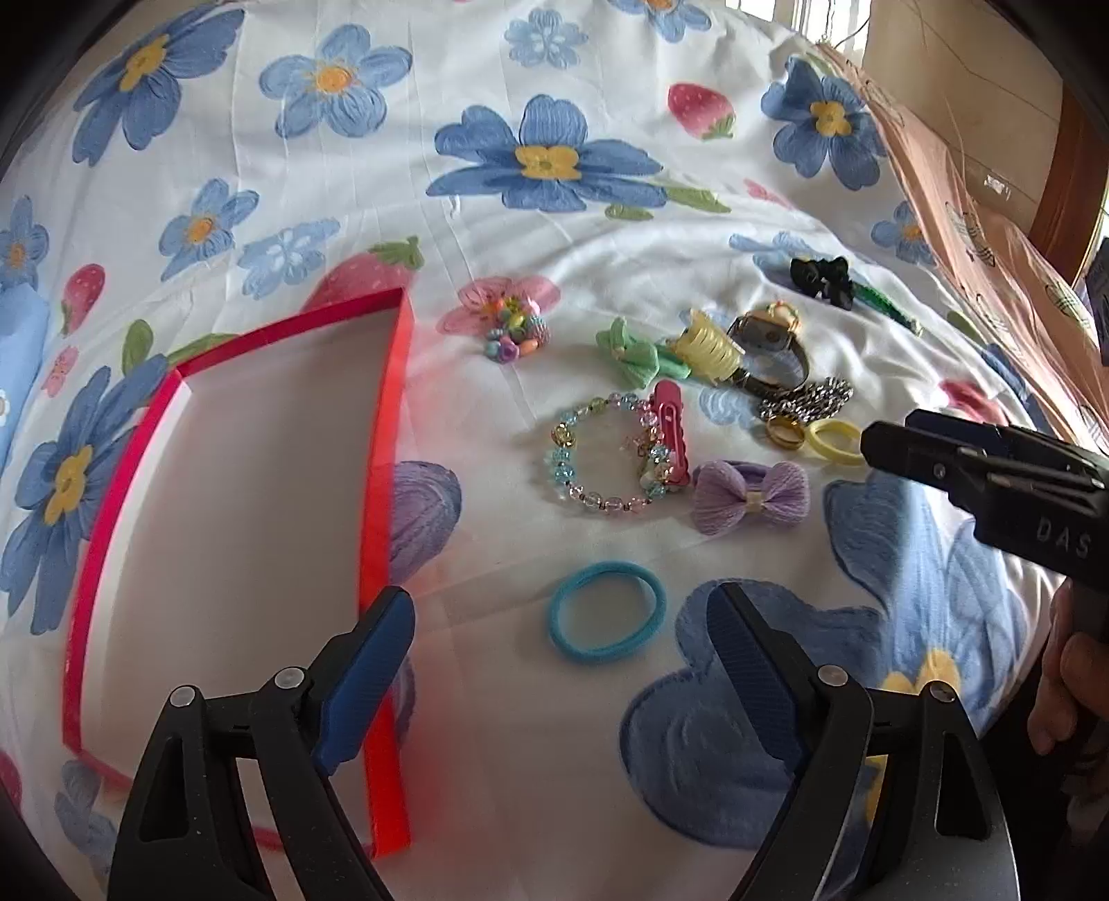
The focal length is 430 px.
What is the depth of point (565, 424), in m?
0.204
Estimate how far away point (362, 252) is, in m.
0.318
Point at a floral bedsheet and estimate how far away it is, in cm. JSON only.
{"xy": [579, 129], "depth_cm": 43.4}
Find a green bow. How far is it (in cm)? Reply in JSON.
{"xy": [641, 361], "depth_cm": 21.5}
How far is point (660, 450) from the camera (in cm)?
18.2
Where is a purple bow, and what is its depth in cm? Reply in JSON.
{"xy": [729, 489], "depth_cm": 16.1}
